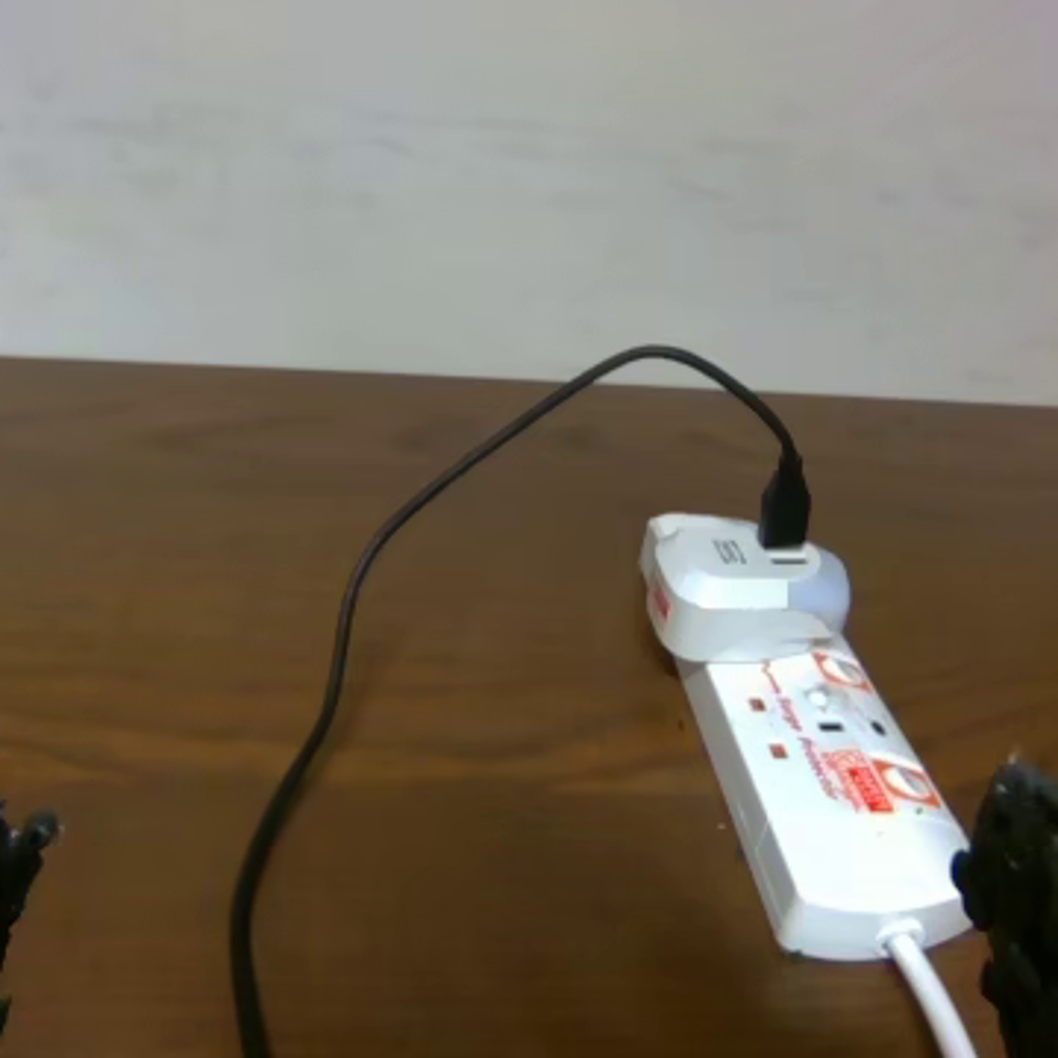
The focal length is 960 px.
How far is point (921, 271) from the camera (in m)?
0.592
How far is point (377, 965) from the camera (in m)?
0.259
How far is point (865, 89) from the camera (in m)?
0.536
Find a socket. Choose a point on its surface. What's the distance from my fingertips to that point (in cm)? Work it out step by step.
Where the fingertips would meet: pixel (465, 874), depth ~ 9.5 cm
Socket: pixel (812, 794), depth ~ 28.9 cm
Forward = object depth - fingertip depth = 28.9 - 9.5 = 19.4 cm
Right of the fingertips ~ 10.5 cm
Down from the fingertips ~ 4.7 cm
Total distance = sqrt(forward**2 + right**2 + down**2) = sqrt(19.4**2 + 10.5**2 + 4.7**2) = 22.6 cm
